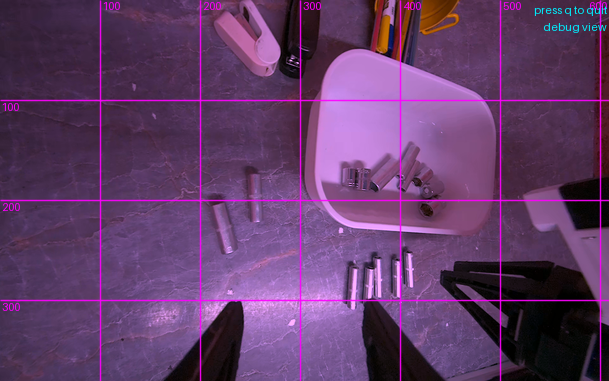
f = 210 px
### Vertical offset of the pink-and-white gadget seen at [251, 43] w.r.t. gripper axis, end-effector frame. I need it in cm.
up by 11.4 cm

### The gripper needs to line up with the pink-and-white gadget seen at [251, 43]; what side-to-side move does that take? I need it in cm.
left by 5.2 cm

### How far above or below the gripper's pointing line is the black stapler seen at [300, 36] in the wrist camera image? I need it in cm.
up by 11.9 cm

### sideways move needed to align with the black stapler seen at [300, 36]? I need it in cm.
left by 0.2 cm

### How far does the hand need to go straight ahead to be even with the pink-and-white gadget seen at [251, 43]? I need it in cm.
approx. 19.2 cm

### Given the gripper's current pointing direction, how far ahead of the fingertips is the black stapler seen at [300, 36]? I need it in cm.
approx. 19.1 cm

